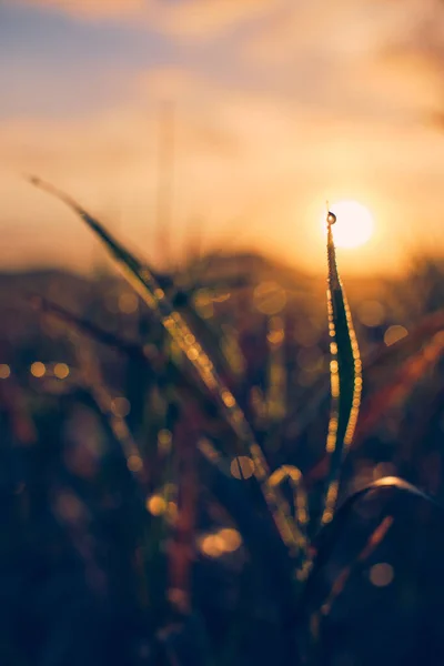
[request] If you stretched a string from the tall grass blade seen at [199, 363] straight to the spot at [404, 346], how long would it be?
[reply] about 6.7 centimeters
[request] Let me know the depth of the tall grass blade seen at [199, 363].
[reply] about 28.8 centimeters
[request] What's the camera's distance to the spot at [423, 356]?
[reply] about 32.8 centimeters
[request] distance from camera to the spot at [335, 299]?
[reply] about 24.9 centimeters
[request] What's the distance from my viewpoint to the spot at [404, 346]?
[reply] about 32.1 centimeters
[request] Depth of the spot at [269, 540] from the viewer?
[reply] about 28.1 centimeters
